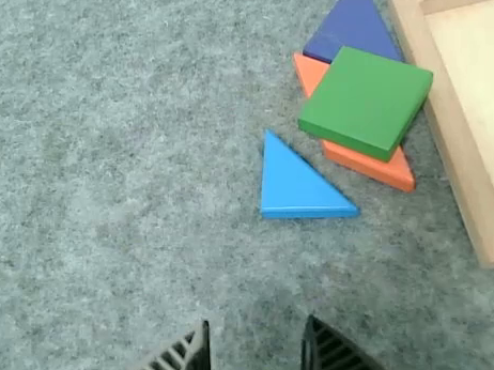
Prompt: Which arrow key, left or right, moves a cursor on this image from the orange parallelogram located at (394, 172) toward the small blue triangle located at (296, 191)?
[a] right
[b] left
Response: b

Prompt: To close the gap between the small blue triangle located at (296, 191) and the orange parallelogram located at (394, 172) by moving only the orange parallelogram located at (394, 172), which way should the arm slide it in the image, left or right?
[a] right
[b] left
Response: b

Prompt: Swinging the camera right or left: which one points it more at the dark blue triangle located at (353, 24)?
[a] left
[b] right
Response: b

Prompt: If the green square located at (367, 98) were shoved to the left across the picture, would it head toward the edge or the middle?
[a] the edge
[b] the middle
Response: b

